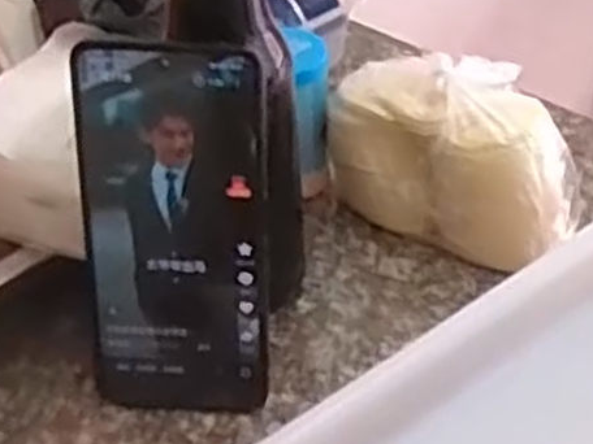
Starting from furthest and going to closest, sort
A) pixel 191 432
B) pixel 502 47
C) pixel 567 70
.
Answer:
1. pixel 567 70
2. pixel 502 47
3. pixel 191 432

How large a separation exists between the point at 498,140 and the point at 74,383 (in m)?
0.237

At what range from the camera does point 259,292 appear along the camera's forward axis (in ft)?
1.440

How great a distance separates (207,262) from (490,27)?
0.845 m

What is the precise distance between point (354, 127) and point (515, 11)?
74.8 centimetres

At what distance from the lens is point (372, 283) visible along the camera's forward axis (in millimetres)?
522

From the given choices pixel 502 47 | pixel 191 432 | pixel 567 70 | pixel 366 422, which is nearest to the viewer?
pixel 366 422

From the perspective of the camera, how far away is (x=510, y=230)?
1.663 feet

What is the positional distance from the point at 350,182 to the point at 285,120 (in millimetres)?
111

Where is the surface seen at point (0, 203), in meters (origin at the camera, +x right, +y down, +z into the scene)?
(-0.134, -0.009, 0.477)

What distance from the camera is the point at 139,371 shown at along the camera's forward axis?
1.514 feet

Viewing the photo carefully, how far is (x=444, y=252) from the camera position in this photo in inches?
21.14

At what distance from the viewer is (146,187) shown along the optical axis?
42.8 centimetres

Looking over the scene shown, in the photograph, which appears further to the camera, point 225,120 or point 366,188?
point 366,188

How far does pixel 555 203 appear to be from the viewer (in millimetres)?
510

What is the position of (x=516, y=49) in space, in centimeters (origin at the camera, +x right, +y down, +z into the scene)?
(28.6, -22.5, 126.2)

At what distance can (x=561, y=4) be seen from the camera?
1.306 meters

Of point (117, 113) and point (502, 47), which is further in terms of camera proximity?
point (502, 47)

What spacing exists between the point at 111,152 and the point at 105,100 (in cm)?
2.3

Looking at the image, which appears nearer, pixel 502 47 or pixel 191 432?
pixel 191 432

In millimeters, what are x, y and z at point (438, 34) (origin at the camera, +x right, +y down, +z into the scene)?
(164, -218, 1132)

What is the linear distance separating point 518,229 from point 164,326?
18.6 cm

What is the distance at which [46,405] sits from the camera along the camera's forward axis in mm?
473
